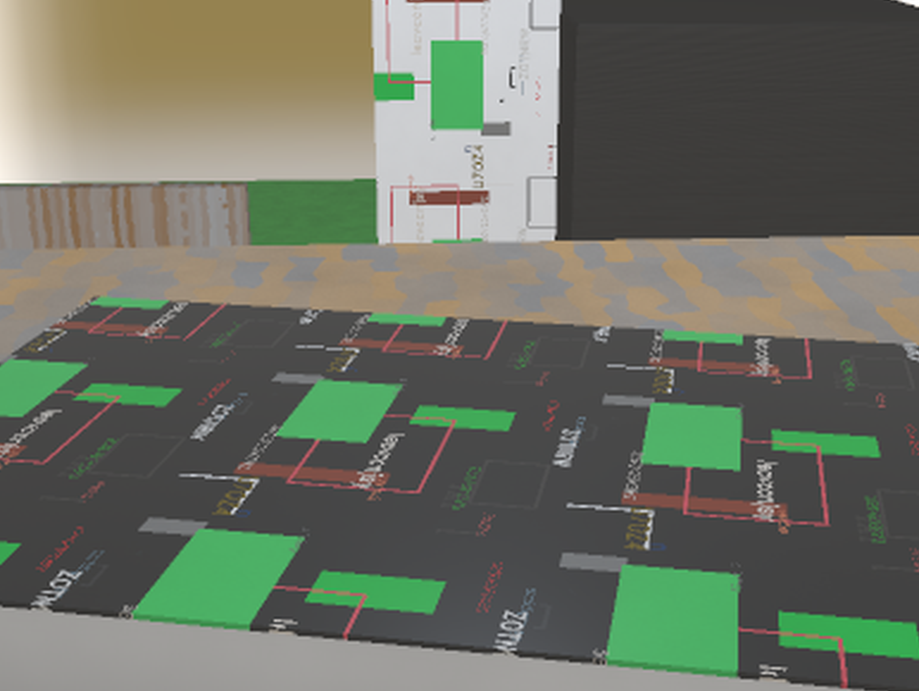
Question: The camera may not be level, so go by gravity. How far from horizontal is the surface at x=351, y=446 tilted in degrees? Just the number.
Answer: 0

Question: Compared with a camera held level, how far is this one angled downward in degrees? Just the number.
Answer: 20

